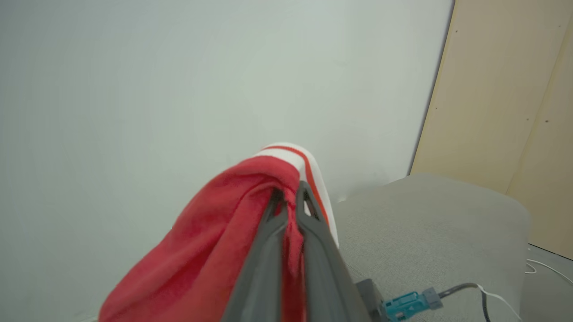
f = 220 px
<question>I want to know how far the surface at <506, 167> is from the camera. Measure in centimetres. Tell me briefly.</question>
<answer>It's roughly 111.4 centimeters from the lens.</answer>
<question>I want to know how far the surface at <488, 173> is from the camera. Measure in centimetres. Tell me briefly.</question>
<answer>It's roughly 117.9 centimeters from the lens.</answer>
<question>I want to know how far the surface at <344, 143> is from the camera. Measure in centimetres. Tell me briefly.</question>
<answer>It's roughly 104.9 centimeters from the lens.</answer>
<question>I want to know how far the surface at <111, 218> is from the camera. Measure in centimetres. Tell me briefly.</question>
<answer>It's roughly 54.2 centimeters from the lens.</answer>
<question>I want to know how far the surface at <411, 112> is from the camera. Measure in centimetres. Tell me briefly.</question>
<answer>It's roughly 137.8 centimeters from the lens.</answer>
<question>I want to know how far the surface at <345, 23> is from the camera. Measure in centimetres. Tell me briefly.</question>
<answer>It's roughly 83.2 centimeters from the lens.</answer>
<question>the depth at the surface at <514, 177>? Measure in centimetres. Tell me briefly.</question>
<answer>I'd estimate 109.1 centimeters.</answer>
